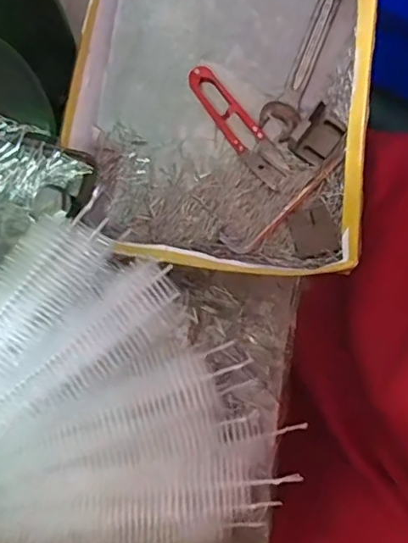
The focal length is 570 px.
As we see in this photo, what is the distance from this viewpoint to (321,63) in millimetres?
445

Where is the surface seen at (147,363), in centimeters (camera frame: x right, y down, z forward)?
(-2.9, 4.9, 32.5)

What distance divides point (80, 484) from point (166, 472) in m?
0.044

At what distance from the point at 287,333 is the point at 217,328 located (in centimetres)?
5.2

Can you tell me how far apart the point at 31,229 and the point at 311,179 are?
202mm

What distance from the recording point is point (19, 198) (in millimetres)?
377

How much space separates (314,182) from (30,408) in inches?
9.73

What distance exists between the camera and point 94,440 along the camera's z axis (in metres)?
0.318

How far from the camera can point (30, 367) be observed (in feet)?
1.056

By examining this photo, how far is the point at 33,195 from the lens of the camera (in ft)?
1.233

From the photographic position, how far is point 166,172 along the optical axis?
1.448 feet

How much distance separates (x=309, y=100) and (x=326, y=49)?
1.87 inches

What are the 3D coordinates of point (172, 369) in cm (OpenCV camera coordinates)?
(-1.5, 5.2, 32.4)

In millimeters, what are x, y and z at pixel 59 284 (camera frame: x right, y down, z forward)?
(-82, 5, 348)

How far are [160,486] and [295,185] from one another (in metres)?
0.231

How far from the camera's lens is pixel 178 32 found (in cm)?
45.6

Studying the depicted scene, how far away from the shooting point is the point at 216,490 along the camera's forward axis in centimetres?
30.2

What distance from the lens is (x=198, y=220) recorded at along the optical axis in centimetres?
42.9
